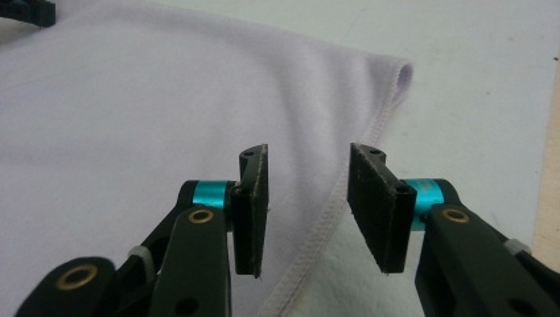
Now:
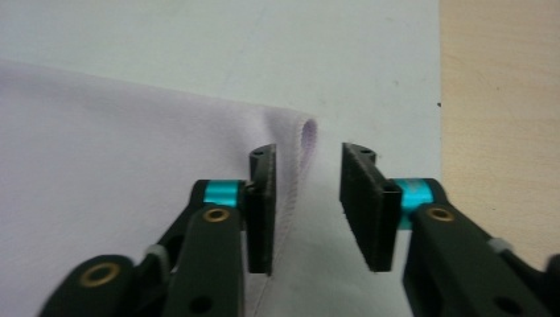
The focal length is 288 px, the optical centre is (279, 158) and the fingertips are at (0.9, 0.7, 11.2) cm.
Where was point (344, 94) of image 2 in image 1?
[456, 46]
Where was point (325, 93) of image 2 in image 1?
[439, 44]
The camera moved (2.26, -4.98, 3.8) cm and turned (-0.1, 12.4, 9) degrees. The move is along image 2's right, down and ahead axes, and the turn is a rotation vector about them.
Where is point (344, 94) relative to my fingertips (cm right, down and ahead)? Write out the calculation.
Same point in image 1: (456, 46)
Lens distortion: small
Without the rotation = (456, 46) rotated by (0.1, -12.4, -9) degrees = (362, 36)
Parallax in y = 36 - 94 = -58 px
Pixels from centre = 36 - 158 = -122 px
Depth = (focal length · move down - pixels from centre · move ahead) / parallax = (288 · (-4.98) - (-122) · 3.8) / (-58) = (-1434.24 - (-463.6)) / (-58) = -970.64 / (-58) = 16.7 cm
Right of the camera = (x - centre x) · depth / focal length = (344 - 279) · 16.7 / 288 = 3.8 cm
Down from the camera = (y - centre y) · depth / focal length = (94 - 158) · 16.7 / 288 = -3.7 cm
From the fingertips = (right, down, depth) - fingertips = (3.8, -3.7, 16.7) - (0.9, 0.7, 11.2) = (2.9, -4.4, 5.5) cm
Between the fingers? no
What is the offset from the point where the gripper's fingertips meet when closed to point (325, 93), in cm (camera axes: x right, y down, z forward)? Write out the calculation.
Same point in image 1: (439, 44)
Lens distortion: small
Without the rotation = (439, 44) rotated by (0.1, -12.4, -9) degrees = (348, 36)
Parallax in y = 36 - 93 = -57 px
Pixels from centre = 36 - 158 = -122 px
Depth = (focal length · move down - pixels from centre · move ahead) / parallax = (288 · (-4.98) - (-122) · 3.8) / (-57) = (-1434.24 - (-463.6)) / (-57) = -970.64 / (-57) = 17.0 cm
Right of the camera = (x - centre x) · depth / focal length = (325 - 279) · 17.0 / 288 = 2.7 cm
Down from the camera = (y - centre y) · depth / focal length = (93 - 158) · 17.0 / 288 = -3.8 cm
From the fingertips = (right, down, depth) - fingertips = (2.7, -3.8, 17.0) - (0.9, 0.7, 11.2) = (1.8, -4.5, 5.8) cm
Between the fingers? no
